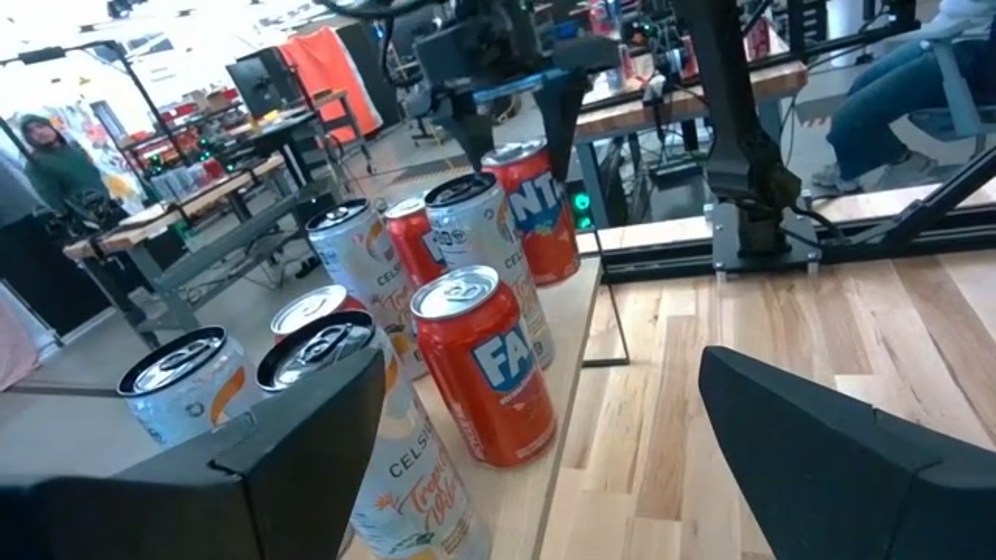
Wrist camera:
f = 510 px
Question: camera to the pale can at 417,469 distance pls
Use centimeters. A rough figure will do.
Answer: ~23 centimeters

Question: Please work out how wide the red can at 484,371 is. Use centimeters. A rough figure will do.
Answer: ~6 centimeters

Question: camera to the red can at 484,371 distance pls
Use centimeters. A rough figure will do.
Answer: ~28 centimeters

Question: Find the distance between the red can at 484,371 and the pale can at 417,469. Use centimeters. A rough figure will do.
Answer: ~7 centimeters

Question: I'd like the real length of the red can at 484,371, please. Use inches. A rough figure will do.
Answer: ~5 inches

